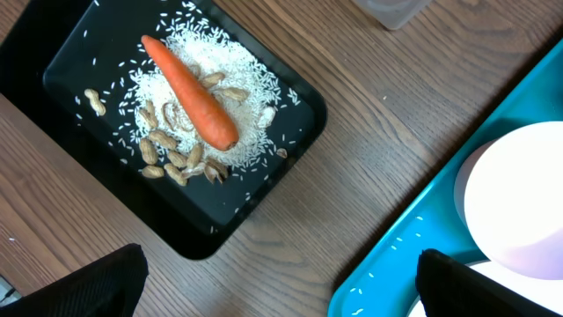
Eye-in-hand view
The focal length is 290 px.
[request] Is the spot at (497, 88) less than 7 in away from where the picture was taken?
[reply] No
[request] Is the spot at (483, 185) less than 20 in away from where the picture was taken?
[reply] Yes
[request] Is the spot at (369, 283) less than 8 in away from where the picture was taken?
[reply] No
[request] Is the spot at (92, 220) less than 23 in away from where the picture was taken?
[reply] Yes
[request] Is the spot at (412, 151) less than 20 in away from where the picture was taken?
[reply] Yes
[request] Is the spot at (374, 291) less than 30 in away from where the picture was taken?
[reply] Yes
